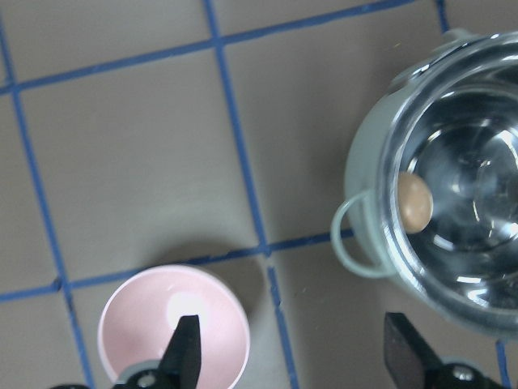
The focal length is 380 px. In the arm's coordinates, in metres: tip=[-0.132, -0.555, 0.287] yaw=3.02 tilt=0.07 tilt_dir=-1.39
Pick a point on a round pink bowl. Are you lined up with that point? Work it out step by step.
Round pink bowl: pixel (141, 315)
Where the gripper would land: (279, 233)
Gap right in the image ≈ -0.151 m
Gap up in the image ≈ -0.080 m
Image right, in the arm's axes = (cos(yaw), sin(yaw)) = (cos(3.02), sin(3.02)) = (-0.993, 0.121)
Image up, in the arm's axes = (-sin(yaw), cos(yaw)) = (-0.121, -0.993)
Move = gap right × image right + gap up × image up = -0.151 × (-0.993, 0.121) + (-0.080) × (-0.121, -0.993) = (0.160, 0.061) m
Target = tip + move = (-0.132, -0.555) + (0.160, 0.061) = (0.028, -0.494) m
Distance to move = √(0.160² + 0.061²) = 0.171 m
Lined up (within 0.02 m)? 0.171 ≥ 0.02, so no
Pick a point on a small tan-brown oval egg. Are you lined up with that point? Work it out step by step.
Small tan-brown oval egg: pixel (414, 194)
Where the gripper would land: (279, 233)
Gap right in the image ≈ 0.126 m
Gap up in the image ≈ 0.046 m
Image right, in the arm's axes = (cos(yaw), sin(yaw)) = (cos(3.02), sin(3.02)) = (-0.993, 0.121)
Image up, in the arm's axes = (-sin(yaw), cos(yaw)) = (-0.121, -0.993)
Move = gap right × image right + gap up × image up = 0.126 × (-0.993, 0.121) + 0.046 × (-0.121, -0.993) = (-0.131, -0.030) m
Target = tip + move = (-0.132, -0.555) + (-0.131, -0.030) = (-0.263, -0.585) m
Distance to move = √((-0.131)² + (-0.030)²) = 0.134 m
Lined up (within 0.02 m)? 0.134 ≥ 0.02, so no
